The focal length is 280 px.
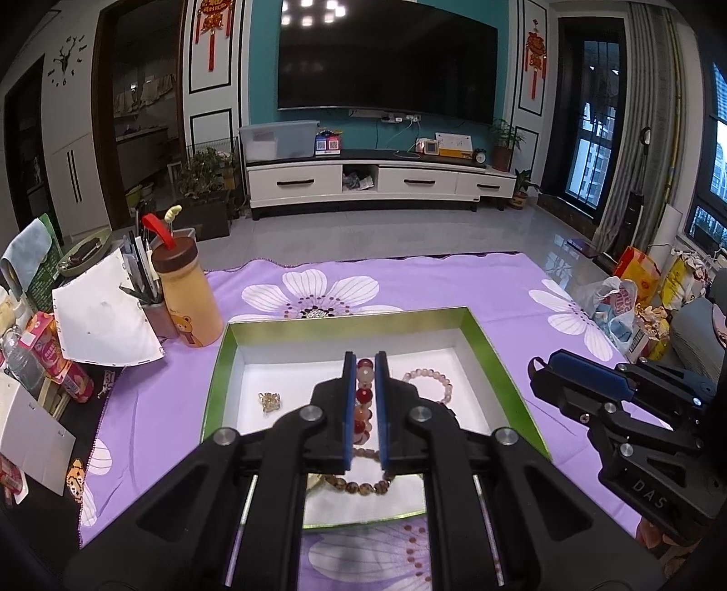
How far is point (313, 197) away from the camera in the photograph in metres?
1.72

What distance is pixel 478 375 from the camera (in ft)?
0.95

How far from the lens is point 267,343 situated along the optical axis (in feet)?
0.98

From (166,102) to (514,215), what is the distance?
4.26m

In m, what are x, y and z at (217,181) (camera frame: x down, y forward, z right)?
(-0.721, 1.598, -0.979)

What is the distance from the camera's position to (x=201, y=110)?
1402 mm

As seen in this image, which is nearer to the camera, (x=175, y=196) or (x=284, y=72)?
(x=284, y=72)

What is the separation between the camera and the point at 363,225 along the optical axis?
67.68 inches

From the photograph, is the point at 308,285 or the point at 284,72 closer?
the point at 308,285

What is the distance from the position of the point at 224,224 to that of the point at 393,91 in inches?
57.42

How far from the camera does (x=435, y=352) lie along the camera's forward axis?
13.67 inches

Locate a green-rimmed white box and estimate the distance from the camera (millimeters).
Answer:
[493, 359], 258 millimeters

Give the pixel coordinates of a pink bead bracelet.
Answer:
(430, 380)

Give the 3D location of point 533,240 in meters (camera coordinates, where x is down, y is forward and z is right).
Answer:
(-0.358, 1.783, 1.263)

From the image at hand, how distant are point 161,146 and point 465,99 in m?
3.49

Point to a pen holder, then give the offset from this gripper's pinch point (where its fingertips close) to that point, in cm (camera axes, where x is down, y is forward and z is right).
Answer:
[160,321], offset (1.2, 18.1, -28.3)

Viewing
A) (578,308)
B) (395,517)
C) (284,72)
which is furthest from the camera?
(284,72)

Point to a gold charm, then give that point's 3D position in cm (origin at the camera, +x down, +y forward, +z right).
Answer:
(271,400), at (11.9, 26.7, -9.8)

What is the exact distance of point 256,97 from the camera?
1484 mm

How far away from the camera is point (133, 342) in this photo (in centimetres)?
26.6

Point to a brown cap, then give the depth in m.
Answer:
[174, 255], 0.263 m

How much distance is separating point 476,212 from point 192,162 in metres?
2.14
